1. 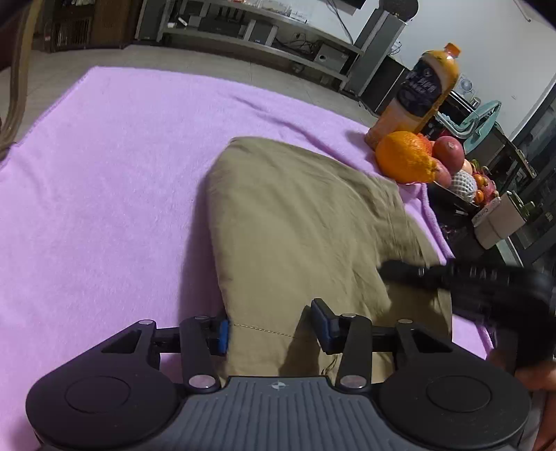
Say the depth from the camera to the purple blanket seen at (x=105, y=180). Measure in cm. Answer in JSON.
{"answer_cm": 19.7}
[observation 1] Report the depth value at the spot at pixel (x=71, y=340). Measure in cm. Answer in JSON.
{"answer_cm": 11.9}
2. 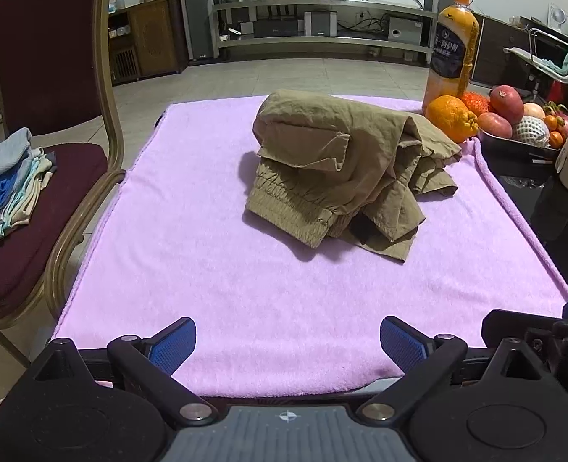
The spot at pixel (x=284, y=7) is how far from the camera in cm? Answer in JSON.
{"answer_cm": 187.9}
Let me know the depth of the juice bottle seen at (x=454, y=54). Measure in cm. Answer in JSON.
{"answer_cm": 45.1}
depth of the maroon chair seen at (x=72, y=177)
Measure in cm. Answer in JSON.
{"answer_cm": 42.4}
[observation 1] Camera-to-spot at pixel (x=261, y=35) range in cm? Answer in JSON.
{"answer_cm": 148.1}
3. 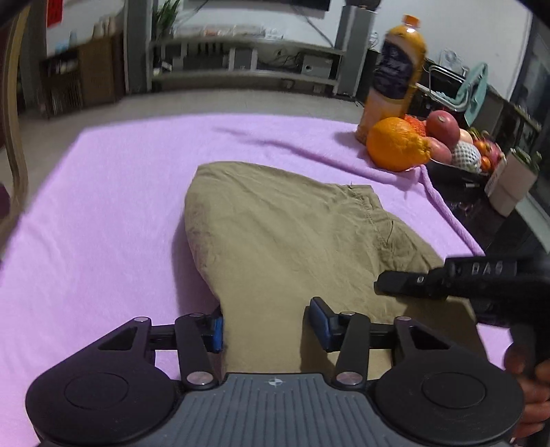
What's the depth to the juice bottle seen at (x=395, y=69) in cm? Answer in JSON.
{"answer_cm": 33.2}
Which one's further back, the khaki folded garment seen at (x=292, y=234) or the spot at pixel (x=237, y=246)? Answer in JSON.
{"answer": "khaki folded garment seen at (x=292, y=234)"}
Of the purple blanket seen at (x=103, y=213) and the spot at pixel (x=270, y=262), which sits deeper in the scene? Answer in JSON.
{"answer": "purple blanket seen at (x=103, y=213)"}
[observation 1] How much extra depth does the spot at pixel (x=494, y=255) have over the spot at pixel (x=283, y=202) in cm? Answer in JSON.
{"answer_cm": 28.4}
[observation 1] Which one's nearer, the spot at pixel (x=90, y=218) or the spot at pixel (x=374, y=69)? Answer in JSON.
{"answer": "spot at pixel (x=90, y=218)"}
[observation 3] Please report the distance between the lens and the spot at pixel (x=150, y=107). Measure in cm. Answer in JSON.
{"answer_cm": 145.4}
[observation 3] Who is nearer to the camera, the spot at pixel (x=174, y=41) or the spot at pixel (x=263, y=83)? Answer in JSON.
{"answer": "spot at pixel (x=174, y=41)"}
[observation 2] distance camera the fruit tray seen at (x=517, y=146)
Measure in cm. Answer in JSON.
{"answer_cm": 48.2}
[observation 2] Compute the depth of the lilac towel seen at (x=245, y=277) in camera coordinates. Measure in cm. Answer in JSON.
{"answer_cm": 33.2}
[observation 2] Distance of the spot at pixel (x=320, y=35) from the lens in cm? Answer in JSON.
{"answer_cm": 190.3}
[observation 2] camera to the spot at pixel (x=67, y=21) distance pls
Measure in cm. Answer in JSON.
{"answer_cm": 37.7}
